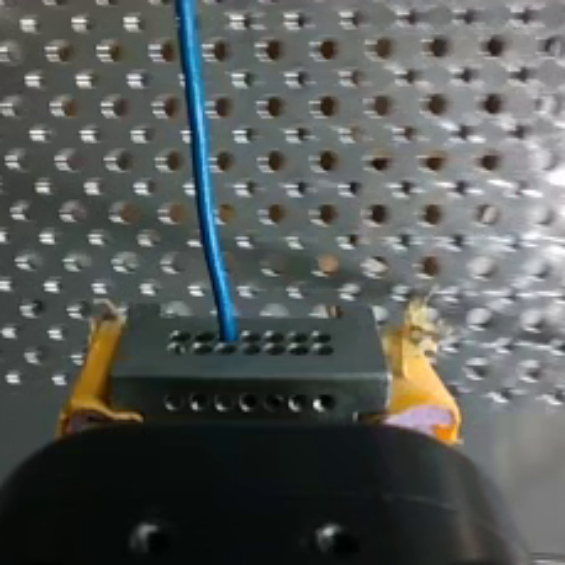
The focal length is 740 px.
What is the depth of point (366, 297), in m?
0.290
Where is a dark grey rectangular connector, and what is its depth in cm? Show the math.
Pixel: (302, 368)
Edges: (114, 363), (386, 363)
Apparent size = 386 - 114 = 272 px
Real size ≈ 4.2 cm
Distance from the camera = focal length * real size / apparent size = 740 * 4.2 / 272 = 11.4 cm
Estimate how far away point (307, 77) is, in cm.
27.5
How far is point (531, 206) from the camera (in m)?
0.276
